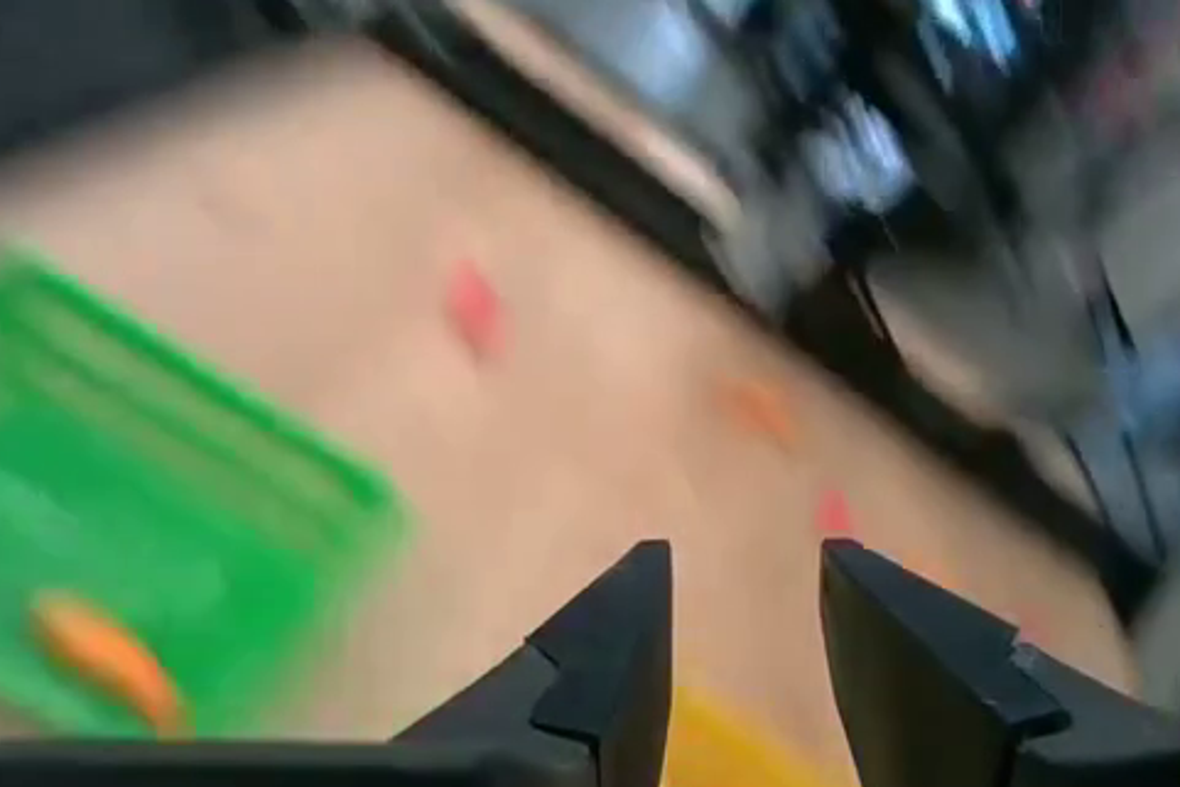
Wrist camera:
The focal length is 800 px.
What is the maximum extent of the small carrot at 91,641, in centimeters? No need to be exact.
6 cm
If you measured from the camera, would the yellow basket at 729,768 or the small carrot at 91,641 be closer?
the small carrot
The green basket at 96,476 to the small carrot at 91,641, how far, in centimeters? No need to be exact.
6 cm
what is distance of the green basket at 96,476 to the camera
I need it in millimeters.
278 mm
